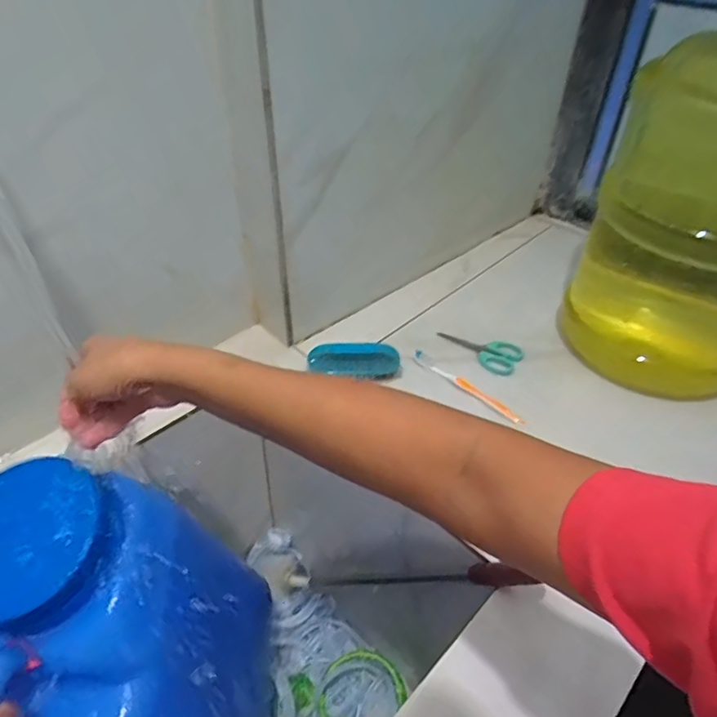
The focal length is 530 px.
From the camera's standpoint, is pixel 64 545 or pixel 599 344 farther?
pixel 599 344

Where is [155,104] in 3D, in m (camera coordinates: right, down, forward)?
(-0.216, -0.270, 0.567)

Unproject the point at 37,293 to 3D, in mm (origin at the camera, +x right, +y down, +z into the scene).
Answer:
(-321, -65, 532)

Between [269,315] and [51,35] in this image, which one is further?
[269,315]

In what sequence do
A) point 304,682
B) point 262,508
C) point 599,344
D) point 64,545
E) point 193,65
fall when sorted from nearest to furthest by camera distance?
point 64,545 → point 193,65 → point 599,344 → point 304,682 → point 262,508

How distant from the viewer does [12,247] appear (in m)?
0.50

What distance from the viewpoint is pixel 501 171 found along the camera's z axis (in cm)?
96.1

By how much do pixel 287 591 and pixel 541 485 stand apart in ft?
2.17

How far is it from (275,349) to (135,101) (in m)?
0.35

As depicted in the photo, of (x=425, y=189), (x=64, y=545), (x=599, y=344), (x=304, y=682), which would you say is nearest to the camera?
(x=64, y=545)

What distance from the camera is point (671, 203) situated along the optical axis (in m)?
0.77

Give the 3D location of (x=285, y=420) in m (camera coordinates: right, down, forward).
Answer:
(-0.047, 0.040, 0.342)

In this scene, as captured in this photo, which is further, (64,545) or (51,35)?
(51,35)

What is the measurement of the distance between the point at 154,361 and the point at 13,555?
18.1 centimetres

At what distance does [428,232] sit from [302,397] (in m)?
0.77

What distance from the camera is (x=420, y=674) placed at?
790mm

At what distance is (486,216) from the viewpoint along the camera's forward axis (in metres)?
1.02

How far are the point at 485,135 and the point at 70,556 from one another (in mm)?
849

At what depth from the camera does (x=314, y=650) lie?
82.4 cm

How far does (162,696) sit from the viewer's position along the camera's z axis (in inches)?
16.21

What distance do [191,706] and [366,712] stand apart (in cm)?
42.0

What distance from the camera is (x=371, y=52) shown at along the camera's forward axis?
1.00 m

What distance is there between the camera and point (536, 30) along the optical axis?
2.718 ft
